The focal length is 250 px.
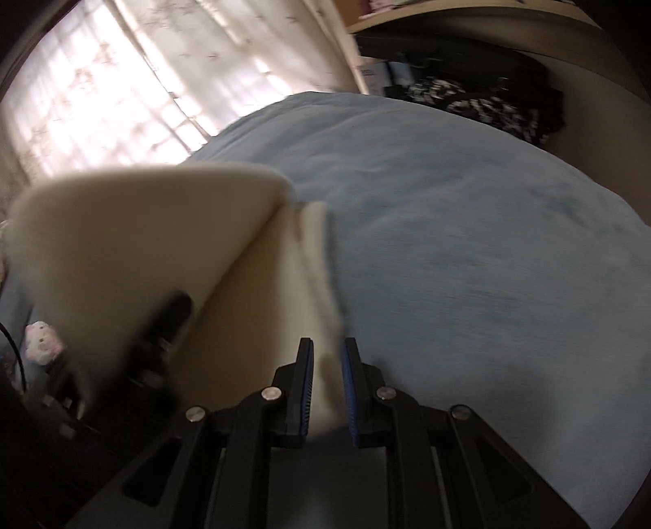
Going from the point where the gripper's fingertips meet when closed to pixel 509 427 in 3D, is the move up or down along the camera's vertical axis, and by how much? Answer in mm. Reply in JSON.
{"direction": "down", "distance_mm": 49}

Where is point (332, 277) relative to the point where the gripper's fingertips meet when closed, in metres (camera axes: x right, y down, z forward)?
(0.004, -0.038, 0.082)

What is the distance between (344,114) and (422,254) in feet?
1.594

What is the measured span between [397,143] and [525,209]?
220 mm

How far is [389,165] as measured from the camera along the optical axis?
0.295 m

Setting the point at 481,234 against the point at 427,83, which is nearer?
the point at 481,234

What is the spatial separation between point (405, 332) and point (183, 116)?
1.366 metres

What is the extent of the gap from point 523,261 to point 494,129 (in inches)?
10.97

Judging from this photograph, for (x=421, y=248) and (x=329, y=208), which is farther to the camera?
(x=329, y=208)

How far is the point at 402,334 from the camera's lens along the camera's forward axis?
0.525 feet

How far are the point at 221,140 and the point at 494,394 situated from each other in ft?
3.590

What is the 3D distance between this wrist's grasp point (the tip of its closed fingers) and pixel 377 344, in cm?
4.8

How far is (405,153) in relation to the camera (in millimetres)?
299

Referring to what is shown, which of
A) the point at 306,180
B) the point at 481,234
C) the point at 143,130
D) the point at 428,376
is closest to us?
the point at 428,376

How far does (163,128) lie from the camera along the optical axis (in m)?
0.897

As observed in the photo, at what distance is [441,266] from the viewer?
179 mm

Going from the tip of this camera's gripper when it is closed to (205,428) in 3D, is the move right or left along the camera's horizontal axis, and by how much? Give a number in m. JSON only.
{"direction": "left", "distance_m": 0.036}

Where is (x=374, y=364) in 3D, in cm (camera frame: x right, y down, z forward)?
(3.2, 5.6, 15.5)

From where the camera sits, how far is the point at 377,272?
0.200 m

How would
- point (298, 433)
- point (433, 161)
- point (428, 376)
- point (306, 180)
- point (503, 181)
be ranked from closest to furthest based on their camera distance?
point (298, 433), point (428, 376), point (503, 181), point (433, 161), point (306, 180)

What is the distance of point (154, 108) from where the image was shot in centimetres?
79.8

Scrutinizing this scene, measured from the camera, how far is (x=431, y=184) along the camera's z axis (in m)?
0.243

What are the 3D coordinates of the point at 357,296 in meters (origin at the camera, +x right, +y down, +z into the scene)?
(0.024, 0.013, 0.193)

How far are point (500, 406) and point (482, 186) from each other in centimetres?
21.3

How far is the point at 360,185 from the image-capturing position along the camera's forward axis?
28.7 centimetres

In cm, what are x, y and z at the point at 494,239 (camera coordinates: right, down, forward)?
(14.1, -3.4, 17.3)

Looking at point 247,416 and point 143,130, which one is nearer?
point 247,416
